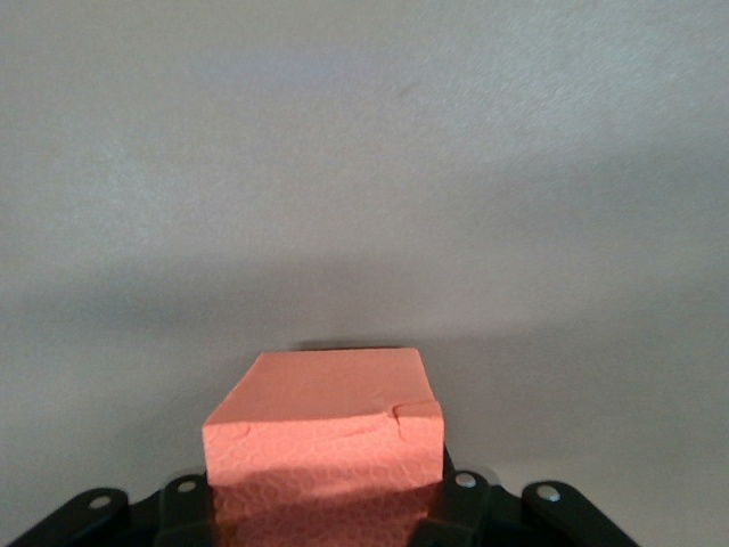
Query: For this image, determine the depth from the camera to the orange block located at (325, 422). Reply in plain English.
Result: The distance between the lens and the orange block located at (325, 422) is 10.4 cm.
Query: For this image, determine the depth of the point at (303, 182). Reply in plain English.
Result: The distance between the lens and the point at (303, 182) is 16.9 cm.
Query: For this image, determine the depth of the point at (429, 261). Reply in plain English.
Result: The distance between the lens and the point at (429, 261) is 17.3 cm.
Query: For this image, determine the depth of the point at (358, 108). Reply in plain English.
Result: The distance between the lens and the point at (358, 108) is 16.4 cm.
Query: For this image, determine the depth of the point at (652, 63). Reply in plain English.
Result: The distance between the lens and the point at (652, 63) is 15.9 cm.
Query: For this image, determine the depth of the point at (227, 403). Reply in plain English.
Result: The distance between the lens and the point at (227, 403) is 11.6 cm.
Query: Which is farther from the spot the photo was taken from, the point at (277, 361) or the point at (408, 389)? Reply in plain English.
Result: Between the point at (277, 361) and the point at (408, 389), the greater distance from the camera belongs to the point at (277, 361).
